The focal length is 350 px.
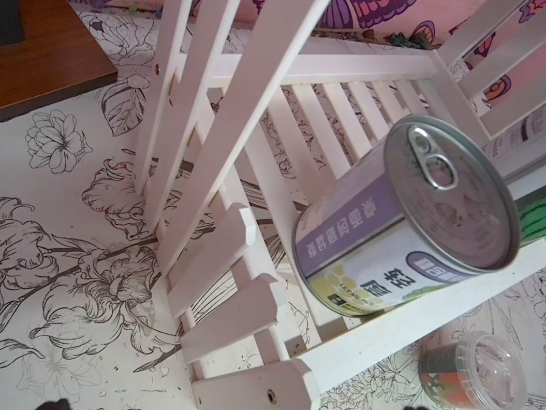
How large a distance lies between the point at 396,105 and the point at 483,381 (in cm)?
24.7

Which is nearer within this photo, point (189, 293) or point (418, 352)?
point (189, 293)

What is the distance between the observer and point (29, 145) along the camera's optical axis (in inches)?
11.72

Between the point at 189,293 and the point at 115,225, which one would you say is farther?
the point at 115,225

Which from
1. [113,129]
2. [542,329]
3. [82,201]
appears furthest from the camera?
[542,329]

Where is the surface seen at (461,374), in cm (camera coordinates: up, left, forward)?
(-14.7, -17.2, 33.4)

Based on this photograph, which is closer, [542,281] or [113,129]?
[113,129]

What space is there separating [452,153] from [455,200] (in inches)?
1.02

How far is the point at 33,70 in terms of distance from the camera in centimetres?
31.5

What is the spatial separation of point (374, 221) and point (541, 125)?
15.1 cm

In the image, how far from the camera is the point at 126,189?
1.052ft

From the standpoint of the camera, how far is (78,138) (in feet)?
1.054

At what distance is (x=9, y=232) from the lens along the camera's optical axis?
10.25 inches

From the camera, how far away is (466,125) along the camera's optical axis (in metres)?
0.353

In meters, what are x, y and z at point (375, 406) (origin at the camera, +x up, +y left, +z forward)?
(-0.183, -0.098, 0.340)

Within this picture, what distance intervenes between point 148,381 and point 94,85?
274mm

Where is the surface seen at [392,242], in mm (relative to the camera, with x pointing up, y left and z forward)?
(-15, -50, 154)

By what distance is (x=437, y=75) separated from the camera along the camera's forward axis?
0.369 m

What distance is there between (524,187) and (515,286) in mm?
342

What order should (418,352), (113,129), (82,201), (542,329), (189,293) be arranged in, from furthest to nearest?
(542,329) > (418,352) > (113,129) > (82,201) > (189,293)

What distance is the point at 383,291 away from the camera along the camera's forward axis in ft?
0.580

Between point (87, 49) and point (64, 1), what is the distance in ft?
0.209

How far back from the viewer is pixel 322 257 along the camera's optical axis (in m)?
0.191
